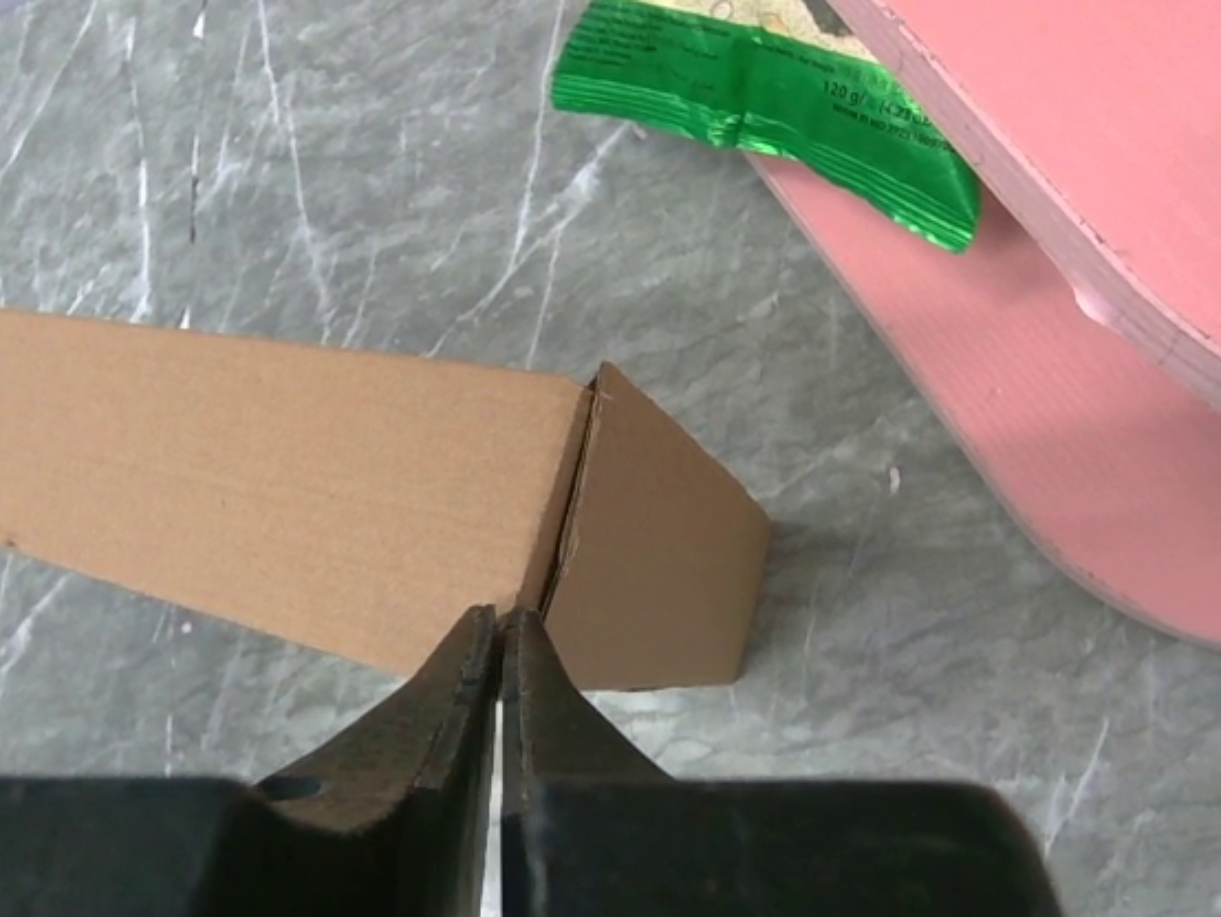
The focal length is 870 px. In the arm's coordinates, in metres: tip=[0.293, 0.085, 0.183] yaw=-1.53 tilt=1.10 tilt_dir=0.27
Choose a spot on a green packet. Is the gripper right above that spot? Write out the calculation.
Green packet: at (752, 76)
Where the gripper would land: (607, 642)
Gap right in the picture ~ 0.029 m
Gap up in the picture ~ 0.179 m
Picture right, in the arm's axes = (cos(yaw), sin(yaw)) = (cos(-1.53), sin(-1.53)) = (0.041, -0.999)
Picture up, in the arm's axes = (-sin(yaw), cos(yaw)) = (0.999, 0.041)
Move = gap right * picture right + gap up * picture up = 0.029 * (0.041, -0.999) + 0.179 * (0.999, 0.041) = (0.180, -0.022) m
Goal = tip + move = (0.293, 0.085) + (0.180, -0.022) = (0.473, 0.063) m
Distance to move = sqrt(0.180**2 + (-0.022)**2) = 0.181 m
Lined up (within 0.02 m)? 0.181 >= 0.02, so no
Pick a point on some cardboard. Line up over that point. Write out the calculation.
Cardboard: at (331, 501)
Where the gripper would land: (607, 642)
Gap right in the picture ~ -0.037 m
Gap up in the picture ~ 0.026 m
Picture right, in the arm's axes = (cos(yaw), sin(yaw)) = (cos(-1.53), sin(-1.53)) = (0.041, -0.999)
Picture up, in the arm's axes = (-sin(yaw), cos(yaw)) = (0.999, 0.041)
Move = gap right * picture right + gap up * picture up = -0.037 * (0.041, -0.999) + 0.026 * (0.999, 0.041) = (0.024, 0.038) m
Goal = tip + move = (0.293, 0.085) + (0.024, 0.038) = (0.317, 0.123) m
Distance to move = sqrt(0.024**2 + 0.038**2) = 0.045 m
Lined up already (within 0.02 m)? 0.045 >= 0.02, so no
